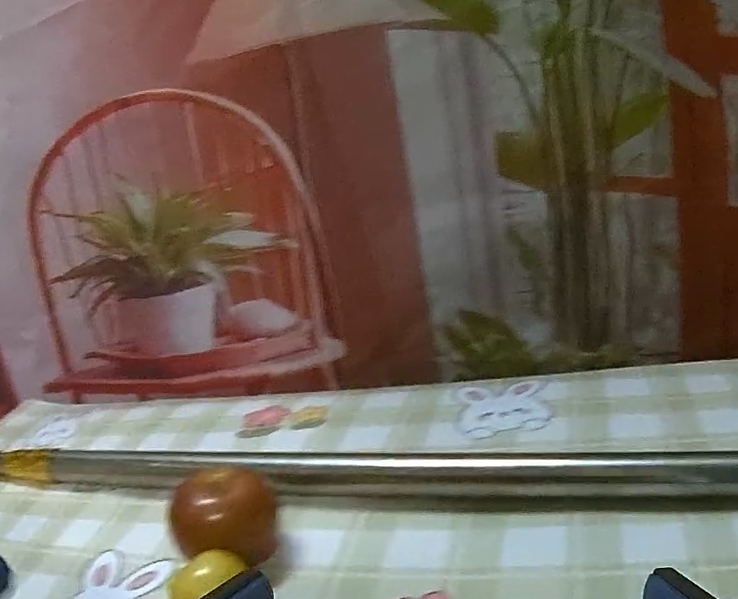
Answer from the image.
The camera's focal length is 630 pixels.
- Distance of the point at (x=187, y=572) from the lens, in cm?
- Approx. 29.1 cm.
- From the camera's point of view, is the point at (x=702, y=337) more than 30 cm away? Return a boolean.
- True
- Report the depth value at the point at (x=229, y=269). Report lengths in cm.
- Approx. 75.4 cm.
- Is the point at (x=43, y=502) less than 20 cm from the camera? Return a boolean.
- False
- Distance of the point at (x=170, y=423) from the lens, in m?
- Approx. 0.568 m.
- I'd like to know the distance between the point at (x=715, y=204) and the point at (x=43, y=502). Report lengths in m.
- Approx. 0.718 m.
